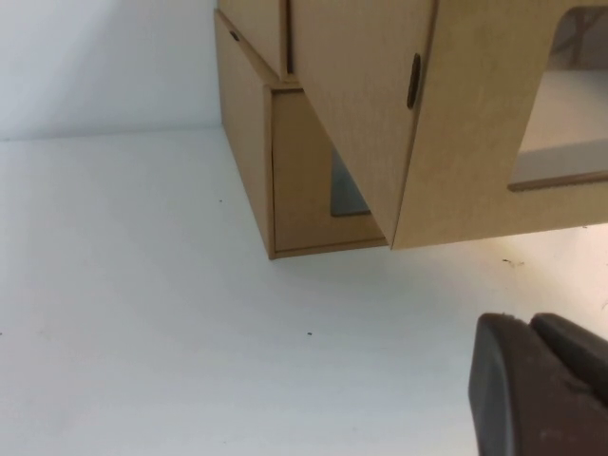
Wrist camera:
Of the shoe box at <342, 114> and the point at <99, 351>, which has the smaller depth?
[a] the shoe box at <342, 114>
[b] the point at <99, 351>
a
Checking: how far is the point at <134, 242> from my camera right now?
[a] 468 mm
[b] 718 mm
a
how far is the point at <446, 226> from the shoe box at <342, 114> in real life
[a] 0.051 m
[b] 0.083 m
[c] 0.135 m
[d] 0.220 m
b
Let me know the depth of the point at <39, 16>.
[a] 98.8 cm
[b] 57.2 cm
b
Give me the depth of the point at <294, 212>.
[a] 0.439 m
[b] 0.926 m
a
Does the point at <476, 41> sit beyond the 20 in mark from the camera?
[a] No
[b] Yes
a
